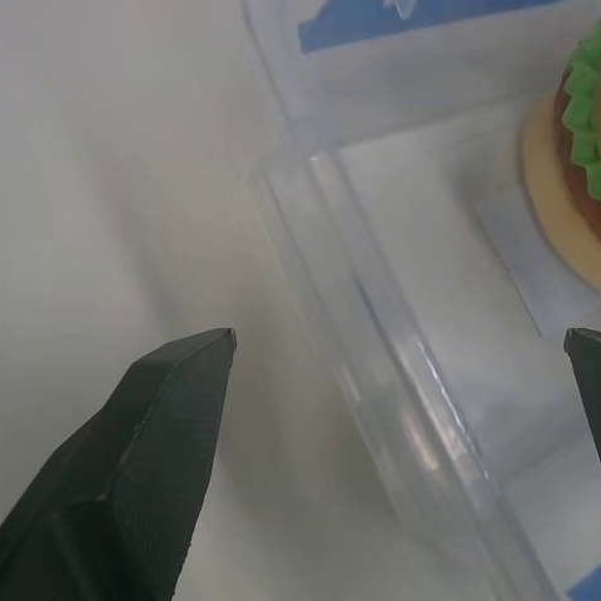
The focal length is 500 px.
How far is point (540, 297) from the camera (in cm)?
16.5
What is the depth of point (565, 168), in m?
0.164
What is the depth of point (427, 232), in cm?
15.8
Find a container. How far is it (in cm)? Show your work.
Pixel: (402, 124)
Edges: (436, 25), (440, 547)
Size in pixels = √((440 - 436)² + (547 - 25)²) = 522 px
Actual size ≈ 17.7 cm
Depth = focal length × actual size / size in pixels = 500 × 17.7 / 522 = 17.0 cm
